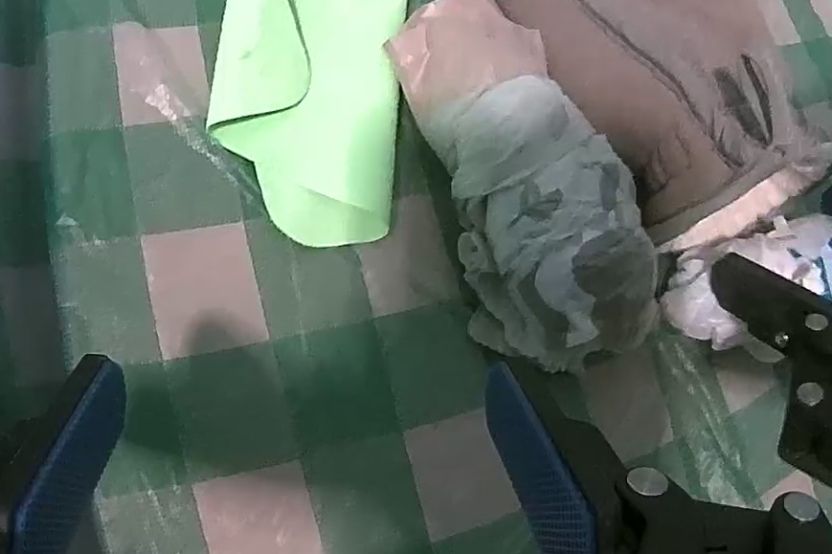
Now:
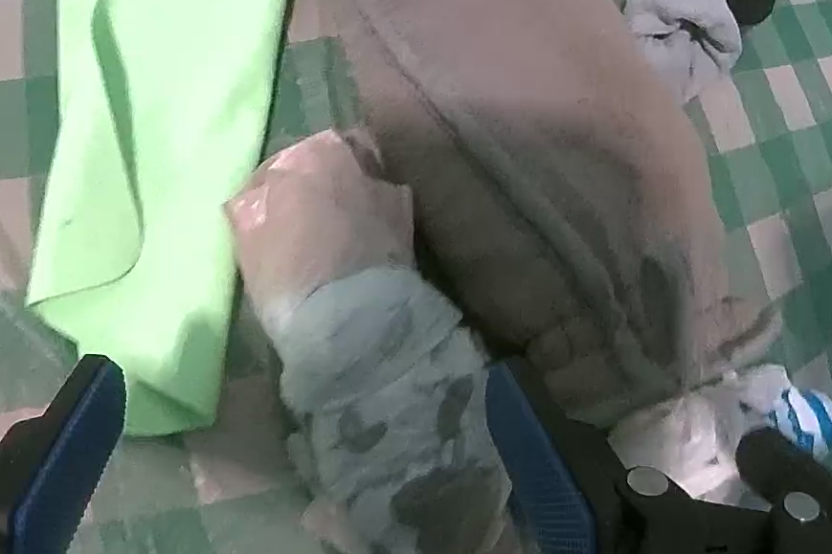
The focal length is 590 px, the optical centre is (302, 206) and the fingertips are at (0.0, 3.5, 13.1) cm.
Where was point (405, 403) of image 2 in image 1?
[573, 175]
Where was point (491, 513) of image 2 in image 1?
[647, 291]
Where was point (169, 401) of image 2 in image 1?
[348, 207]
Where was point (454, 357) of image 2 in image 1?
[599, 150]
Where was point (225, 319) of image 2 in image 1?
[391, 139]
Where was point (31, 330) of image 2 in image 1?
[209, 152]
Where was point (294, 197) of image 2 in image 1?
[450, 31]
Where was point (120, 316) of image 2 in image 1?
[294, 139]
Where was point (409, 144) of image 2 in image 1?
[533, 1]
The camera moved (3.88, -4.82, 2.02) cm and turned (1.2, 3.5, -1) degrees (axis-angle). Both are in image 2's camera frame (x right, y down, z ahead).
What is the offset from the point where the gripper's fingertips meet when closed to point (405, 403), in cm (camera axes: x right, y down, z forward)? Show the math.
Match in image 1: (573, 175)
Lens distortion: significant, but it mostly cancels in the depth
Without the rotation = (573, 175) rotated by (-1.2, -3.5, 1) degrees = (531, 192)
Parallax in y = 192 - 403 = -211 px
Pixels from centre = 192 - 206 = -14 px
Depth = (focal length · move down - pixels from centre · move ahead) / parallax = (590 · (-4.82) - (-14) · 2.02) / (-211) = (-2843.8 - (-28.28)) / (-211) = -2815.52 / (-211) = 13.3 cm
Right of the camera ≈ 2.5 cm
Down from the camera ≈ 4.7 cm
Offset = (right, down, depth) - fingertips = (2.5, 4.7, 13.3) - (0.0, 3.5, 13.1) = (2.5, 1.2, 0.2) cm
Is that point where the fingertips would close? maybe
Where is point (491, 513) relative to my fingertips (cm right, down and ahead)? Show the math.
Match in image 1: (647, 291)
Lens distortion: too large to triangulate
Depth by eye ≈ 12.4 cm
Right of the camera ≈ 4.6 cm
Down from the camera ≈ 7.5 cm
Offset = (right, down, depth) - fingertips = (4.6, 7.5, 12.4) - (0.0, 3.5, 13.1) = (4.6, 4.0, -0.7) cm
Is that point where the fingertips would close? no
